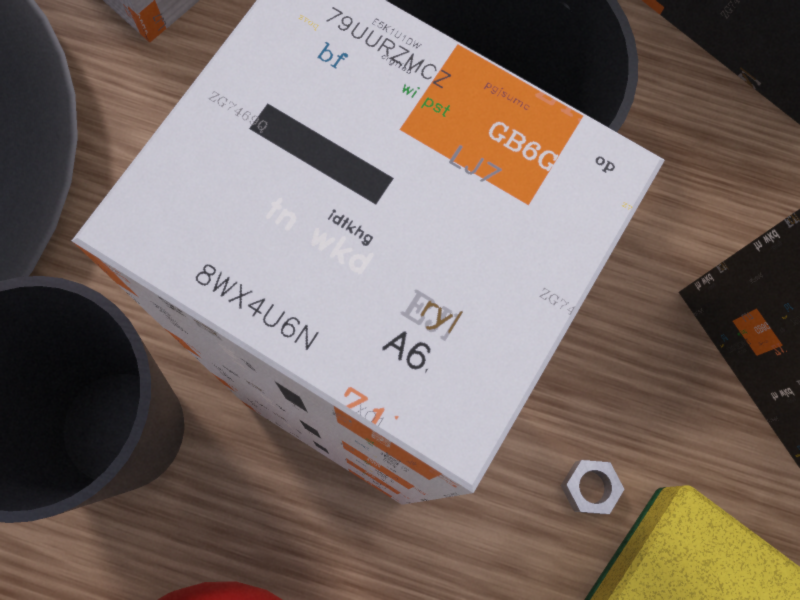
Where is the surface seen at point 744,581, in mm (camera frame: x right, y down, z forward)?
(121, 99, 291)

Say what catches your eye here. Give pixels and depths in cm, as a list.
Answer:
- cup (76, 401): 31.9 cm
- nut (608, 480): 31.7 cm

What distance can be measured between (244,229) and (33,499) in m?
0.163

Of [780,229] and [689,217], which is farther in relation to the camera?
[689,217]

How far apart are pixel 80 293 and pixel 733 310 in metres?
0.232

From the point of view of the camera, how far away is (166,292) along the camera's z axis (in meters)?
0.125

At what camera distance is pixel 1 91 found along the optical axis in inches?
13.50

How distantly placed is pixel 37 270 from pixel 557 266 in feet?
0.881

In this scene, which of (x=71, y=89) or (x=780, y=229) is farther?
(x=71, y=89)

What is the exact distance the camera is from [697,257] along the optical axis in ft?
1.149

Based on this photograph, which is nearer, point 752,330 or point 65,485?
point 65,485

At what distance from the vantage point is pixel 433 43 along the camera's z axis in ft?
0.450

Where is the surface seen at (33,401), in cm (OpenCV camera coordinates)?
(-13.0, 3.6, 29.2)

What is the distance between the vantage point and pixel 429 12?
11.27 inches

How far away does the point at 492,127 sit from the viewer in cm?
13.4

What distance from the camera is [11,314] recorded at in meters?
0.249

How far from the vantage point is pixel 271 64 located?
0.442ft

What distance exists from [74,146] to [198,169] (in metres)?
0.224
